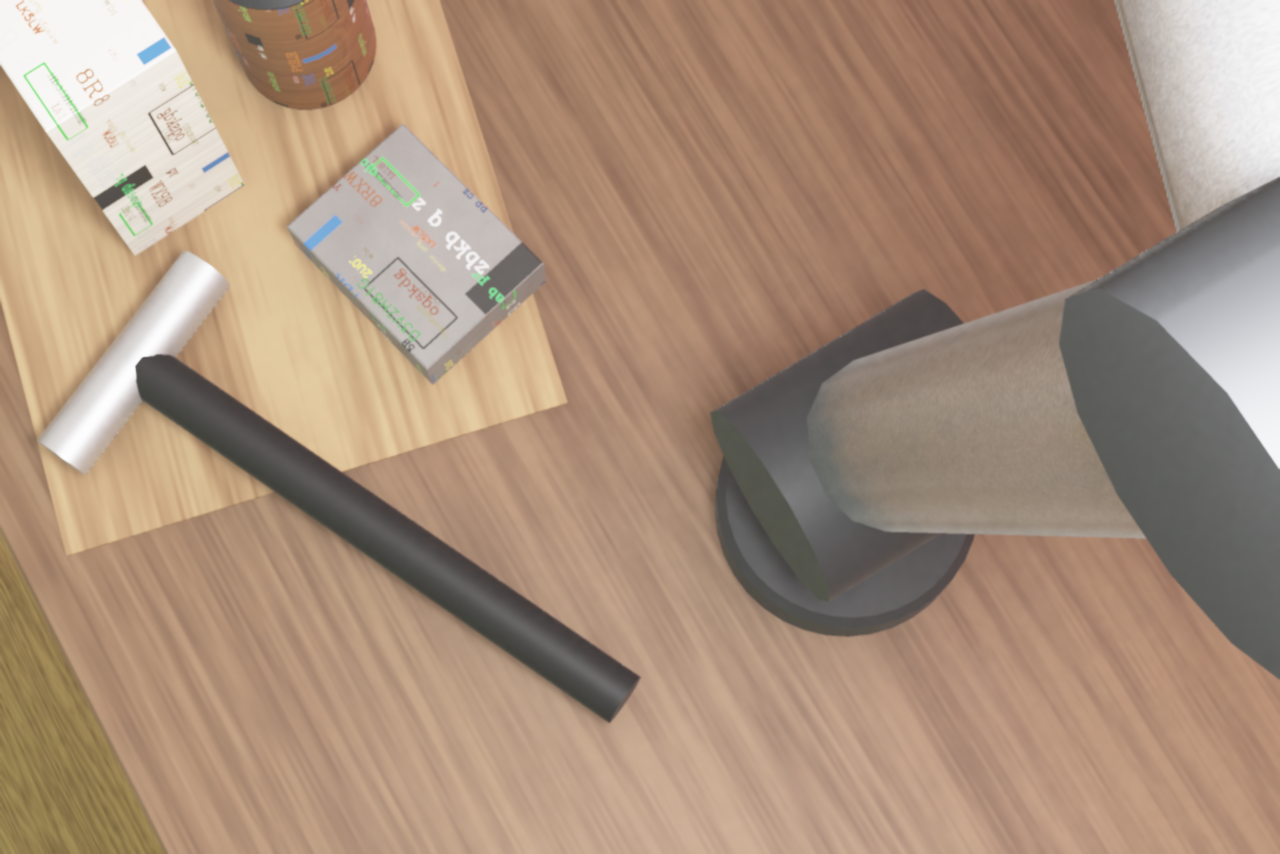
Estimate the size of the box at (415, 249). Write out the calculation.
Physical size ≈ 10.0 cm
Opposite edges: (343, 176), (493, 329)
Size in the image = √((493 - 343)² + (329 - 176)²) = 214 px
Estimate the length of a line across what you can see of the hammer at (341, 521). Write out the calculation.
Physical size ≈ 25.0 cm
Opposite edges: (111, 344), (544, 678)
Size in the image = √((544 - 111)² + (678 - 344)²) = 547 px
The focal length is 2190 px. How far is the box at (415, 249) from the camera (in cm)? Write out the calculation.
Depth = focal length × physical size / size in the image = 2190 × 10.0 / 214 = 102.3 cm
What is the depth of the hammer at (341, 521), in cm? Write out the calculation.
Depth = focal length × physical size / size in the image = 2190 × 25.0 / 547 = 100.1 cm
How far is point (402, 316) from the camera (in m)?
0.999
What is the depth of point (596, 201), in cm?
104.4
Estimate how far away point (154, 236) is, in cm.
103.0
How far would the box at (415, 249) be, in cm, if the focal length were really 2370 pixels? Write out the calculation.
Depth = focal length × physical size / size in the image = 2370 × 10.0 / 214 = 110.7 cm
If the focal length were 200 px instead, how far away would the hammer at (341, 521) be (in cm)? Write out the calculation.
Depth = focal length × physical size / size in the image = 200 × 25.0 / 547 = 9.1 cm
